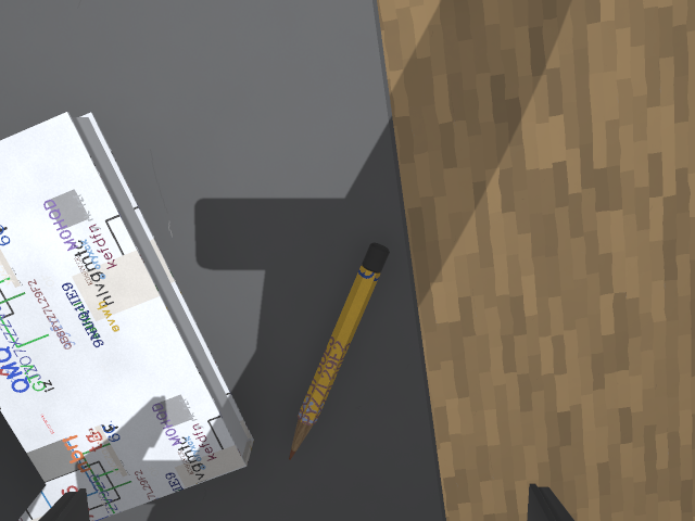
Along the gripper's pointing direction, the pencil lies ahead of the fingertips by 12.0 cm.
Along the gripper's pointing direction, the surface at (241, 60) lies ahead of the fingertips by 12.4 cm.
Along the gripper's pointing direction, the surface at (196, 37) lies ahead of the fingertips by 12.4 cm.
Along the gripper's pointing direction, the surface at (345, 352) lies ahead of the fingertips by 12.3 cm.
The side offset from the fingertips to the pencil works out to 0.7 cm right.
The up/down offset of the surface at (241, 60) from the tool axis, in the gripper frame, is 12.0 cm up.
